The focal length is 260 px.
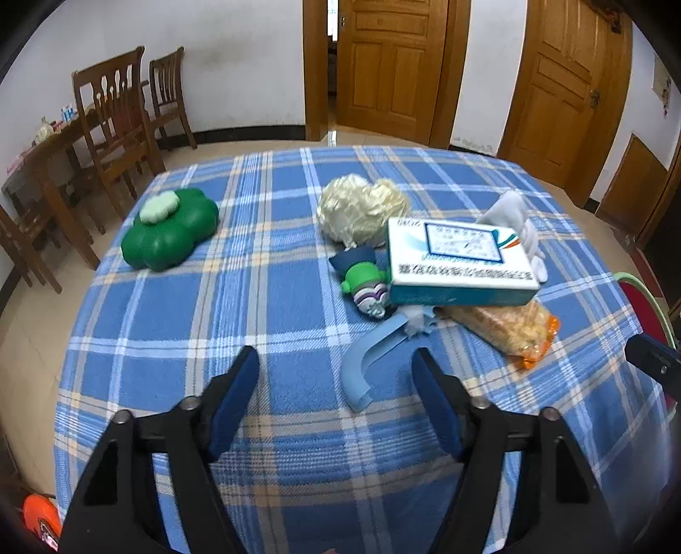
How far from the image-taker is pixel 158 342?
0.458 feet

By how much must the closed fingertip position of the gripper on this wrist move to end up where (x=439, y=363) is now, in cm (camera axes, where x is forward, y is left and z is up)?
(0.5, -5.8, -1.1)

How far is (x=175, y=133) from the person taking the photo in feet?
5.43

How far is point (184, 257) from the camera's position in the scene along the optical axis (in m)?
0.18

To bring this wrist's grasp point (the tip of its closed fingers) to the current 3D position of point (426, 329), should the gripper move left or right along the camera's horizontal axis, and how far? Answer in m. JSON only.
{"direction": "right", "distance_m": 0.051}

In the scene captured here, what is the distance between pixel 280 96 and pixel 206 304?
1.83 meters

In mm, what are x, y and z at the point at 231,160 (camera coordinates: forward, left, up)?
(297, 139, 158)

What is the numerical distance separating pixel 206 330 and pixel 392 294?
0.373 feet

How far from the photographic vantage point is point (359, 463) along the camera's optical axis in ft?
0.34

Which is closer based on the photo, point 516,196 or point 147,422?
point 147,422

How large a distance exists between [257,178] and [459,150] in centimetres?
170.3

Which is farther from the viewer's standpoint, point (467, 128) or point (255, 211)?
point (467, 128)

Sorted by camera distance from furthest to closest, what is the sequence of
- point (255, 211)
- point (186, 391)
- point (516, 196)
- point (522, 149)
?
point (522, 149) > point (255, 211) > point (516, 196) > point (186, 391)

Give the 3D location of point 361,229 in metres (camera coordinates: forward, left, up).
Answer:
(0.165, -0.015, 0.033)

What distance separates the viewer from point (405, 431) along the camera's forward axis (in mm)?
113

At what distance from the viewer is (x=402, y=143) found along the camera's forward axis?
1684 mm

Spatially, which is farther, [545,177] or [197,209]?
[545,177]

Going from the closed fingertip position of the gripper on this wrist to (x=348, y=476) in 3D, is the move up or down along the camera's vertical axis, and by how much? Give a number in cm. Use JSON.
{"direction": "down", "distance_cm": 5.7}

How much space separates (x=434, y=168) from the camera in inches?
11.16

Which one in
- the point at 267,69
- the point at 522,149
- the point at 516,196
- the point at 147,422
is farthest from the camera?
the point at 522,149

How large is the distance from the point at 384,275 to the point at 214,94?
2095 mm

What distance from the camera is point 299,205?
0.23 meters

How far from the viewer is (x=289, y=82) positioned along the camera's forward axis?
1.34 metres

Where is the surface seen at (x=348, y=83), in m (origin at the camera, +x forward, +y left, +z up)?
(1.584, -0.080, 1.516)

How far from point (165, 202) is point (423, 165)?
0.28 metres

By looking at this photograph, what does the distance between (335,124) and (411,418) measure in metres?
2.27

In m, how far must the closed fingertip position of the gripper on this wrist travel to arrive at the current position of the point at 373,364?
0.02
